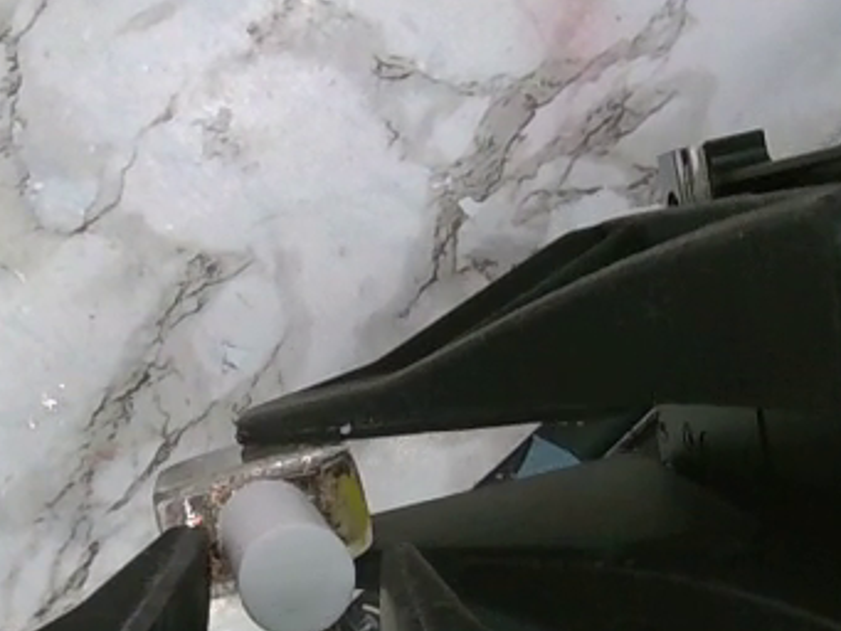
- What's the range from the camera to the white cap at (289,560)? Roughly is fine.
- That's 12 centimeters.
